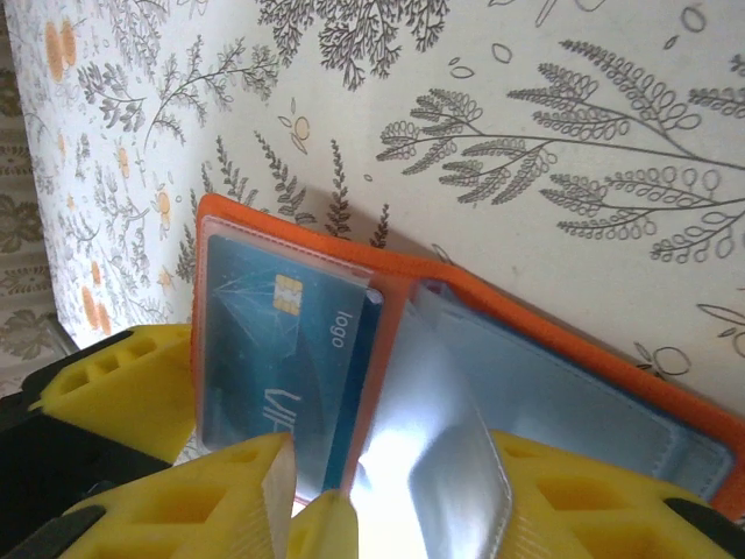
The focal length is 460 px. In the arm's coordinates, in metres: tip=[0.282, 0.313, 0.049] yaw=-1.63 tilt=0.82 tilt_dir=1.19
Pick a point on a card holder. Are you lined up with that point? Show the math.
Card holder: at (550, 387)
Going straight down, the gripper lands at: (450, 411)
Gap right in the picture ~ 0.022 m
Gap up in the picture ~ 0.012 m
Picture right, in the arm's axes = (cos(yaw), sin(yaw)) = (cos(-1.63), sin(-1.63)) = (-0.059, -0.998)
Picture up, in the arm's axes = (-sin(yaw), cos(yaw)) = (0.998, -0.059)
Move = gap right * picture right + gap up * picture up = 0.022 * (-0.059, -0.998) + 0.012 * (0.998, -0.059) = (0.011, -0.023) m
Goal = tip + move = (0.282, 0.313) + (0.011, -0.023) = (0.293, 0.290) m
Distance to move = sqrt(0.011**2 + (-0.023)**2) = 0.025 m
Lined up (within 0.02 m)? 0.025 >= 0.02, so no
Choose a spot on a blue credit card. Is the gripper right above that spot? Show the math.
Blue credit card: at (281, 315)
Going straight down, the gripper lands at: (450, 411)
Gap right in the picture ~ -0.048 m
Gap up in the picture ~ 0.018 m
Picture right, in the arm's axes = (cos(yaw), sin(yaw)) = (cos(-1.63), sin(-1.63)) = (-0.059, -0.998)
Picture up, in the arm's axes = (-sin(yaw), cos(yaw)) = (0.998, -0.059)
Move = gap right * picture right + gap up * picture up = -0.048 * (-0.059, -0.998) + 0.018 * (0.998, -0.059) = (0.021, 0.047) m
Goal = tip + move = (0.282, 0.313) + (0.021, 0.047) = (0.303, 0.360) m
Distance to move = sqrt(0.021**2 + 0.047**2) = 0.051 m
Lined up (within 0.02 m)? 0.051 >= 0.02, so no
